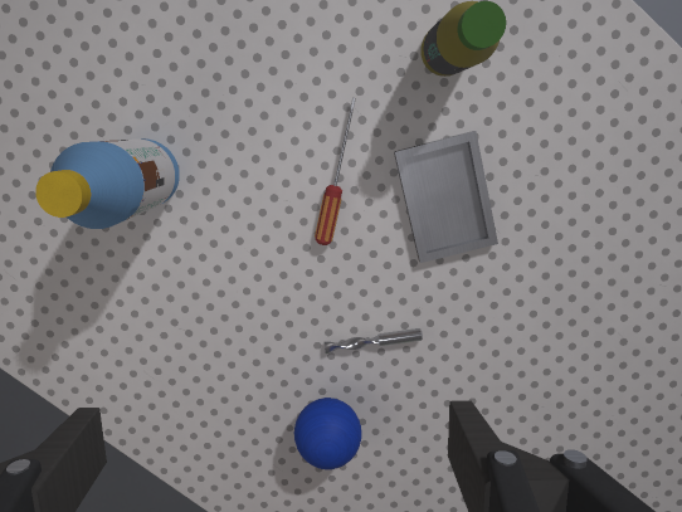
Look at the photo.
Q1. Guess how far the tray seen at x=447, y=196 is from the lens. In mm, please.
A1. Approx. 500 mm

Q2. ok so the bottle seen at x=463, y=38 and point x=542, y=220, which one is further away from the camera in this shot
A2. Point x=542, y=220

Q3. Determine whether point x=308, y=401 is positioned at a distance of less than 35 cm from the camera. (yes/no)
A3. No

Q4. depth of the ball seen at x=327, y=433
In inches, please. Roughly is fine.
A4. Approx. 19 in

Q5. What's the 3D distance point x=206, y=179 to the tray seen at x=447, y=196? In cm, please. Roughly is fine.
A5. Approx. 23 cm

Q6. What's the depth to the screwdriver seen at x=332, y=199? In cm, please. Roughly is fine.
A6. Approx. 48 cm

